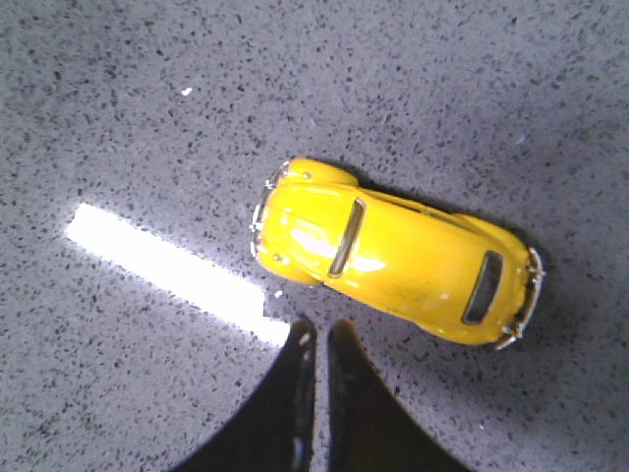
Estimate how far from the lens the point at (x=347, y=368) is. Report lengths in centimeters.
Roughly 9.0 cm from the viewpoint.
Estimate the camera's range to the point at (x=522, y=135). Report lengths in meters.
Roughly 0.200 m from the viewpoint.
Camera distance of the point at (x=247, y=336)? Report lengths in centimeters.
Close to 21.1 cm.
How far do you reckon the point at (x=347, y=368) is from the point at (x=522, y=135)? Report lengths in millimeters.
My estimate is 150 mm.
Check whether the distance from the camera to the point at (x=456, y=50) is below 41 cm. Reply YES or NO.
YES
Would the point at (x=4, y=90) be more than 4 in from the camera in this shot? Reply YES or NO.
YES
